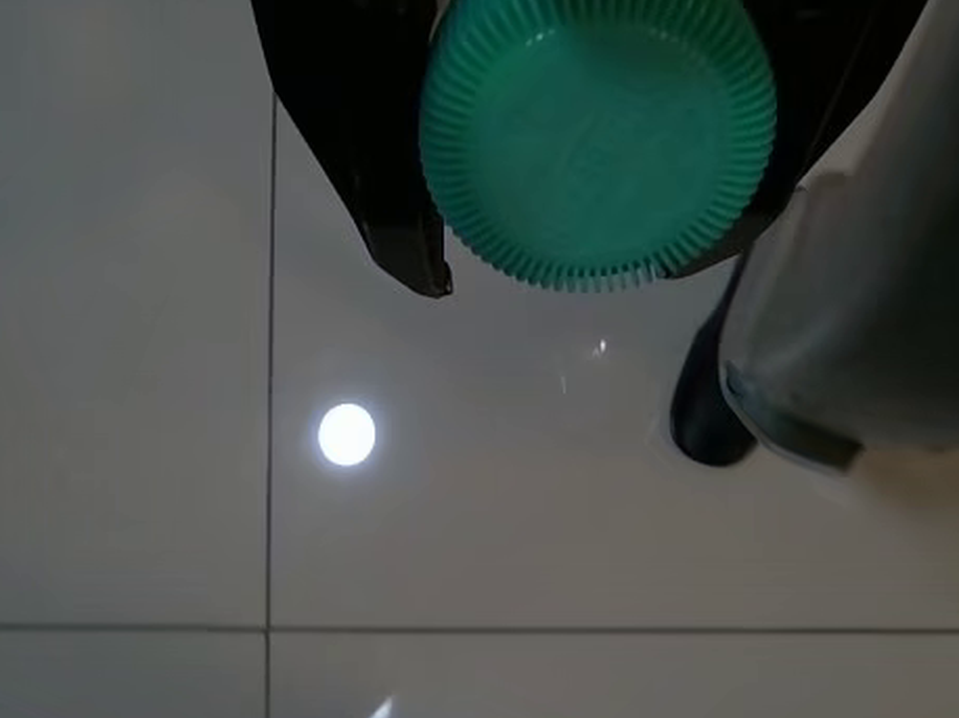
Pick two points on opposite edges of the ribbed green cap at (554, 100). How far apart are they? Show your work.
Physical span ≈ 3.0 cm
Edges: (421, 100), (775, 100)
Span in pixels = 775 - 421 = 354 px
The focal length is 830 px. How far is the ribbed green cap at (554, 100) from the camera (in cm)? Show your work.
Depth = focal length * physical span / span in pixels = 830 * 3.0 / 354 = 7.0 cm
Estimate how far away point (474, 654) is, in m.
0.56
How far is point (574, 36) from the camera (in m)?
0.07
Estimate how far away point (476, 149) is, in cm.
7.1
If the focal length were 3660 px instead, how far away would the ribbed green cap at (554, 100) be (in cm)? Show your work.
Depth = focal length * physical span / span in pixels = 3660 * 3.0 / 354 = 31.0 cm
